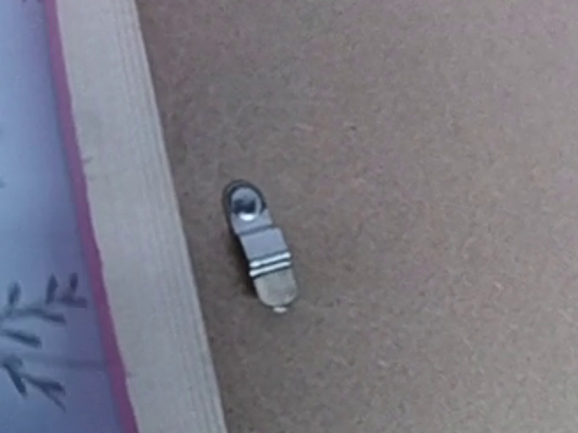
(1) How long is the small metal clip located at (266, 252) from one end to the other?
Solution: Judging from the image, the small metal clip located at (266, 252) is about 2.6 centimeters long.
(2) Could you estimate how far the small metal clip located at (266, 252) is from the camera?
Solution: Along the camera's viewing axis, the small metal clip located at (266, 252) is 11.1 centimeters out.
